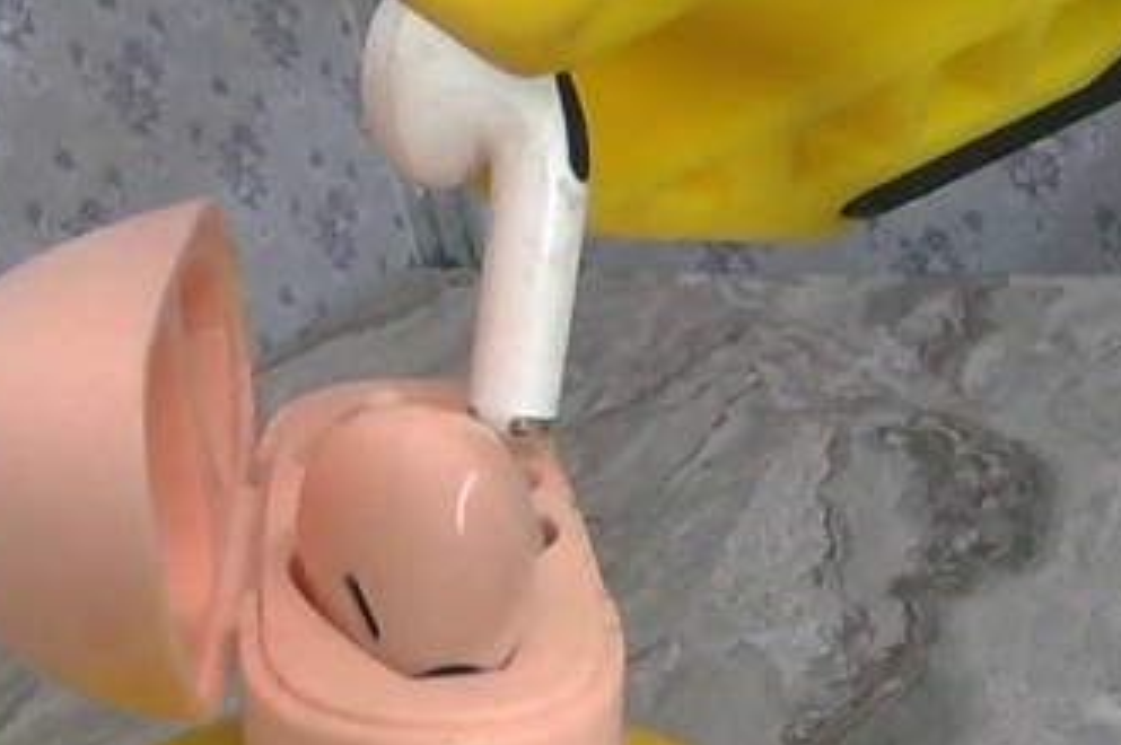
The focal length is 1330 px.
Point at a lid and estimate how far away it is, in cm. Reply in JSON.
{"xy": [82, 404], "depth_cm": 6.7}
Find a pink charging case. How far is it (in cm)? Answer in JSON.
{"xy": [103, 513], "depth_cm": 6.6}
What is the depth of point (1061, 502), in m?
0.438
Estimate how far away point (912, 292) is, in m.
0.610
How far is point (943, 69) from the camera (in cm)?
11.1
